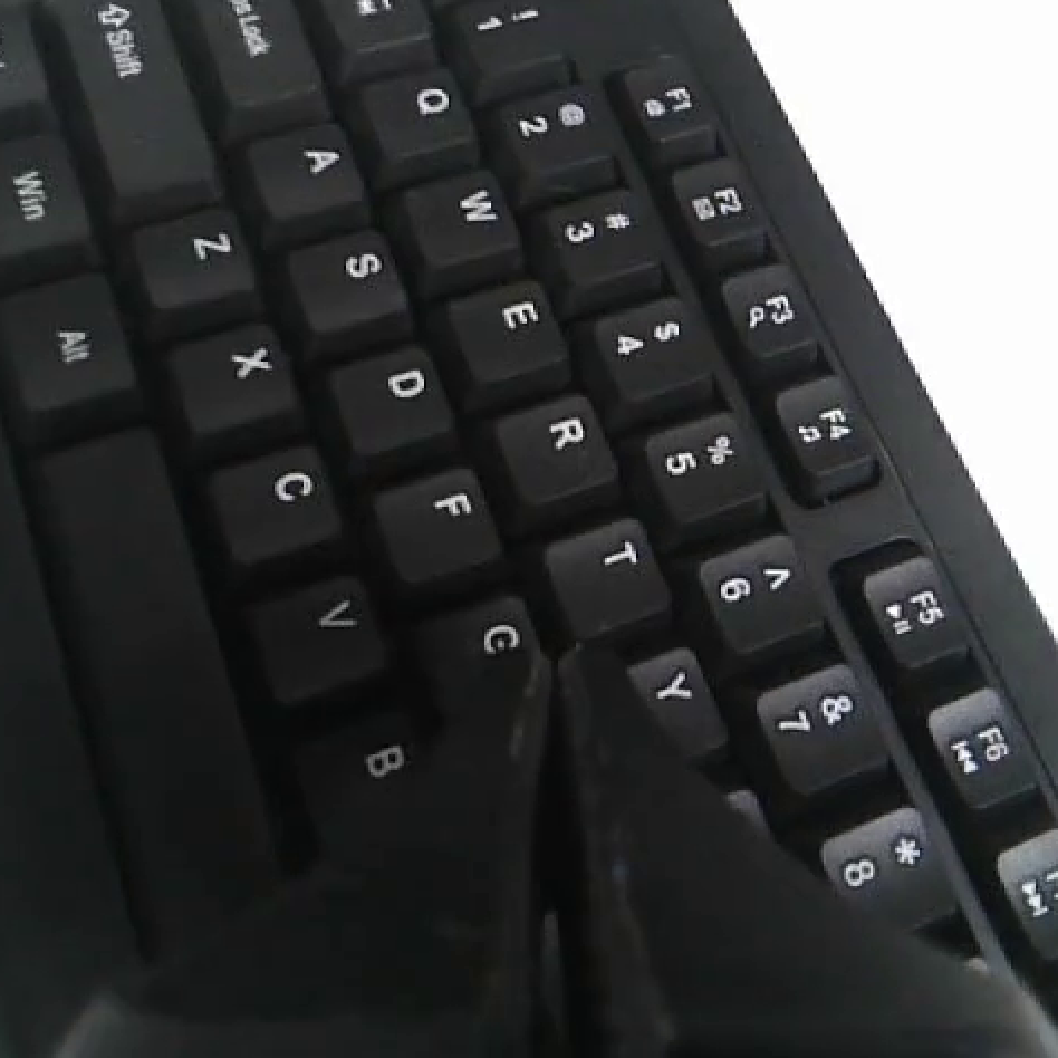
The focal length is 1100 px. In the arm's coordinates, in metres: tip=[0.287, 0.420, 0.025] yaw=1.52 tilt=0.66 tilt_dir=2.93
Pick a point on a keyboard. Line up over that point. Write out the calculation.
Keyboard: at (358, 344)
Spot straight below the gripper: (529, 790)
Gap right in the image ≈ -0.025 m
Gap up in the image ≈ 0.060 m
Image right, in the arm's axes = (cos(yaw), sin(yaw)) = (cos(1.52), sin(1.52)) = (0.051, 0.999)
Image up, in the arm's axes = (-sin(yaw), cos(yaw)) = (-0.999, 0.051)
Move = gap right × image right + gap up × image up = -0.025 × (0.051, 0.999) + 0.060 × (-0.999, 0.051) = (-0.061, -0.022) m
Goal = tip + move = (0.287, 0.420) + (-0.061, -0.022) = (0.226, 0.398) m
Length of the move = √((-0.061)² + (-0.022)²) = 0.065 m
Already lined up (within 0.02 m)? 0.065 ≥ 0.02, so no
